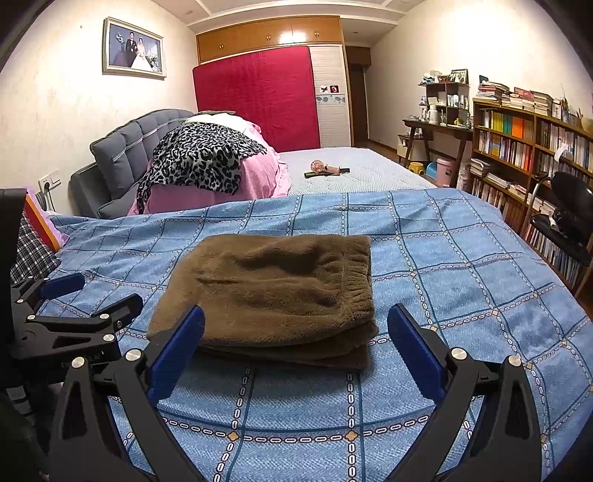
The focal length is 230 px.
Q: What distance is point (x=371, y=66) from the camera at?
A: roughly 388.6 cm
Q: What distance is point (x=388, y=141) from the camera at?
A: roughly 420.3 cm
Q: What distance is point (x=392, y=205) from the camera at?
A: roughly 55.3 cm
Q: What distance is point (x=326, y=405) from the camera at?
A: roughly 20.6 cm
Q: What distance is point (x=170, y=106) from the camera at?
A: roughly 206.2 cm
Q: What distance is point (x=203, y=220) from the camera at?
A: roughly 59.6 cm
